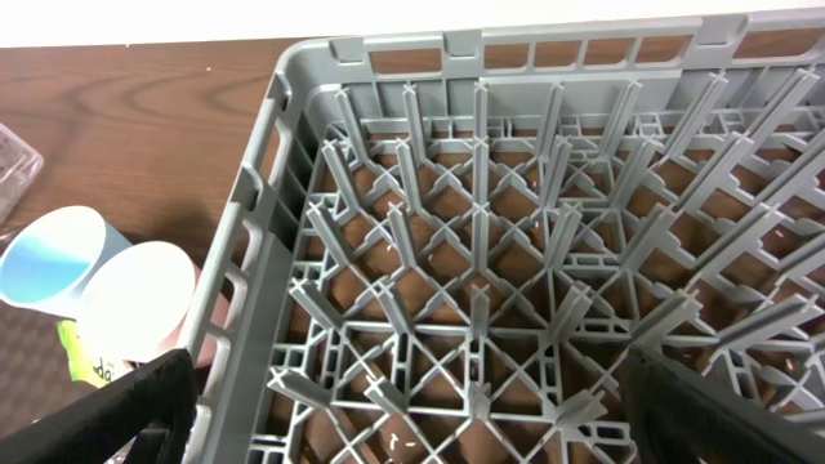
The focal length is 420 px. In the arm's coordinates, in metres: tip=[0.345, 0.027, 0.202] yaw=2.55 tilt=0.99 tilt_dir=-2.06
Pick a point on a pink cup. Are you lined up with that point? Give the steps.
Pink cup: at (135, 298)
Spot straight below the gripper: (453, 450)
Error right in the image ≈ -0.192 m
Error up in the image ≈ 0.079 m
Image right, in the arm's axes = (cos(yaw), sin(yaw)) = (cos(2.55), sin(2.55)) = (-0.830, 0.558)
Image up, in the arm's axes = (-sin(yaw), cos(yaw)) = (-0.558, -0.830)
Move = error right * image right + error up * image up = -0.192 * (-0.830, 0.558) + 0.079 * (-0.558, -0.830) = (0.115, -0.173) m
Goal = tip + move = (0.345, 0.027) + (0.115, -0.173) = (0.460, -0.146) m
Length of the move = sqrt(0.115^2 + (-0.173)^2) = 0.208 m
Lined up (within 0.02 m)? 0.208 >= 0.02, so no
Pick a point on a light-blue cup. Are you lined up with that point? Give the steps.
Light-blue cup: at (61, 249)
Spot straight below the gripper: (453, 450)
Error right in the image ≈ -0.287 m
Error up in the image ≈ 0.130 m
Image right, in the arm's axes = (cos(yaw), sin(yaw)) = (cos(2.55), sin(2.55)) = (-0.830, 0.558)
Image up, in the arm's axes = (-sin(yaw), cos(yaw)) = (-0.558, -0.830)
Move = error right * image right + error up * image up = -0.287 * (-0.830, 0.558) + 0.130 * (-0.558, -0.830) = (0.166, -0.268) m
Goal = tip + move = (0.345, 0.027) + (0.166, -0.268) = (0.511, -0.241) m
Length of the move = sqrt(0.166^2 + (-0.268)^2) = 0.315 m
Lined up (within 0.02 m)? 0.315 >= 0.02, so no
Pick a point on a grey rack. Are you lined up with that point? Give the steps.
Grey rack: at (686, 126)
Spot straight below the gripper: (453, 450)
Error right in the image ≈ 0.192 m
Error up in the image ≈ 0.220 m
Image right, in the arm's axes = (cos(yaw), sin(yaw)) = (cos(2.55), sin(2.55)) = (-0.830, 0.558)
Image up, in the arm's axes = (-sin(yaw), cos(yaw)) = (-0.558, -0.830)
Move = error right * image right + error up * image up = 0.192 * (-0.830, 0.558) + 0.220 * (-0.558, -0.830) = (-0.282, -0.075) m
Goal = tip + move = (0.345, 0.027) + (-0.282, -0.075) = (0.063, -0.048) m
Length of the move = sqrt((-0.282)^2 + (-0.075)^2) = 0.292 m
Lined up (within 0.02 m)? 0.292 >= 0.02, so no
